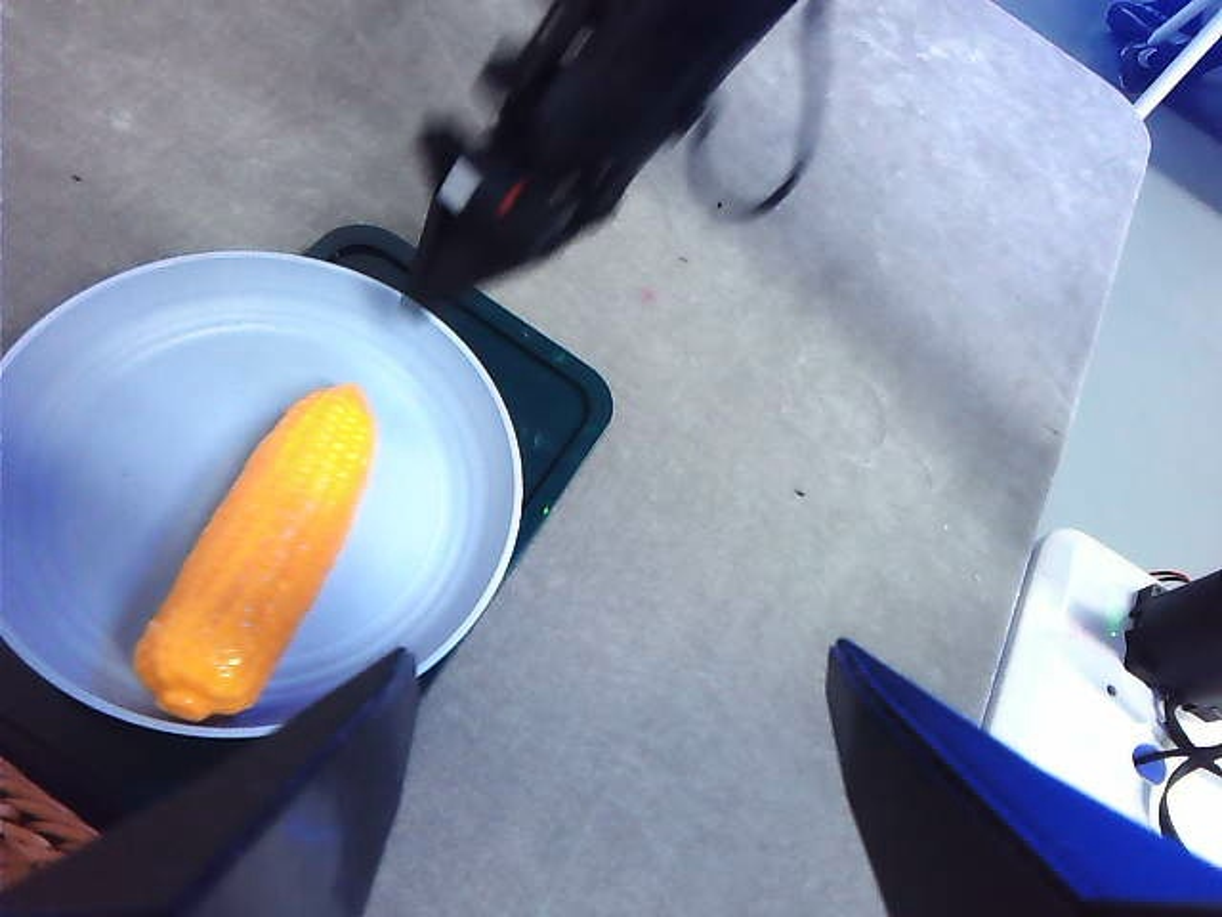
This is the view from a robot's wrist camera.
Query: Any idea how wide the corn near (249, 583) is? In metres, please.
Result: 0.046 m
